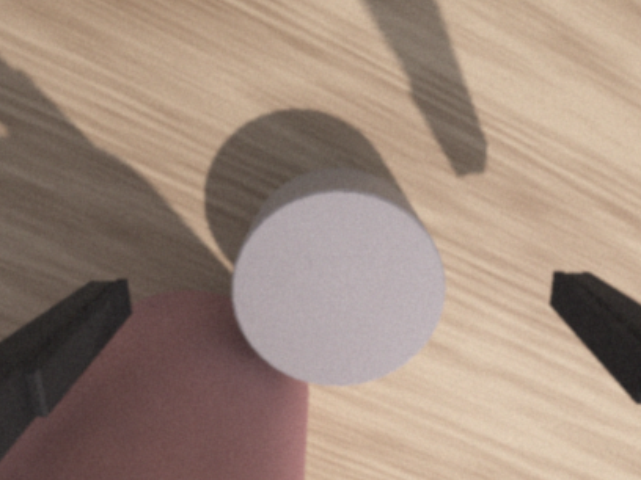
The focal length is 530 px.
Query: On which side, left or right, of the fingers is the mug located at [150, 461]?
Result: Left.
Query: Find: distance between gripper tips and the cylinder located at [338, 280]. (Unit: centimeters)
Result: 1.0 cm.
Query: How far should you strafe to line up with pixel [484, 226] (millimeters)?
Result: 43 mm right.
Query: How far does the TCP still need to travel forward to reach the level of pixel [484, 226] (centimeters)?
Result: 4.0 cm.
